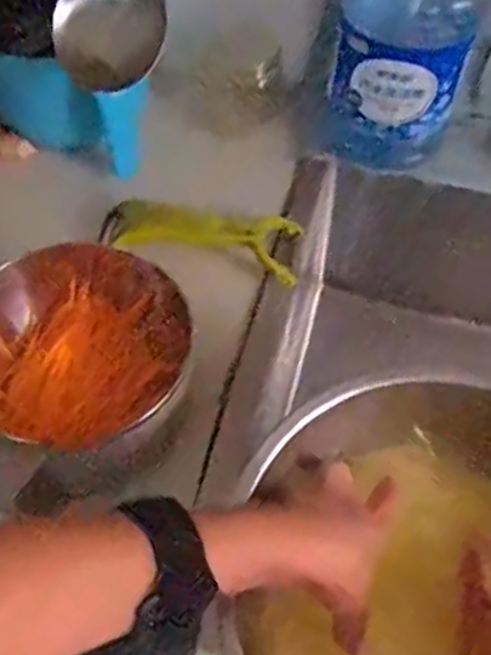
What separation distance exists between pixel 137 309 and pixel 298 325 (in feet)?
0.990

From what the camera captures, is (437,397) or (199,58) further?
(199,58)

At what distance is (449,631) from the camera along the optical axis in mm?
440

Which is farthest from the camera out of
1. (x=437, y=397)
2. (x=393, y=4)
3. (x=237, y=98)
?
(x=237, y=98)

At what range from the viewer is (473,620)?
438 mm

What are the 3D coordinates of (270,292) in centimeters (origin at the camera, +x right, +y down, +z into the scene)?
(2.2, -3.0, 62.9)

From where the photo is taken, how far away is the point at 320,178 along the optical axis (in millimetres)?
717

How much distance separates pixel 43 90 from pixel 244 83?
18.0 cm

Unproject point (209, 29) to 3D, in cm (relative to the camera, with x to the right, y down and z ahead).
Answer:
(-3.2, -25.8, 63.6)

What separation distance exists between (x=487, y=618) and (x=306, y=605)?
0.353 ft

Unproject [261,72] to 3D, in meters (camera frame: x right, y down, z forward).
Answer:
(0.014, -0.233, 0.670)

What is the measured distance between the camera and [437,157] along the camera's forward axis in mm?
712

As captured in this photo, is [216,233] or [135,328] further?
[216,233]

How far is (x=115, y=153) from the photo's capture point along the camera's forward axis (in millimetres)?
698

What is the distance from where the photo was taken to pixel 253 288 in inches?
24.48

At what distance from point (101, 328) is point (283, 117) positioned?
29.5 cm

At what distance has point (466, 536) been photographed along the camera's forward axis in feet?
1.540

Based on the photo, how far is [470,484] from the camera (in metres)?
0.481

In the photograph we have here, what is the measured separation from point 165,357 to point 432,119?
1.089 feet

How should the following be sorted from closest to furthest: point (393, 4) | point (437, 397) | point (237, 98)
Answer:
point (437, 397), point (393, 4), point (237, 98)

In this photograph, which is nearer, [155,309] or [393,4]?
[155,309]

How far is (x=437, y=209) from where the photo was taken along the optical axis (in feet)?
2.407

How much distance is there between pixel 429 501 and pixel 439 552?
0.033 m
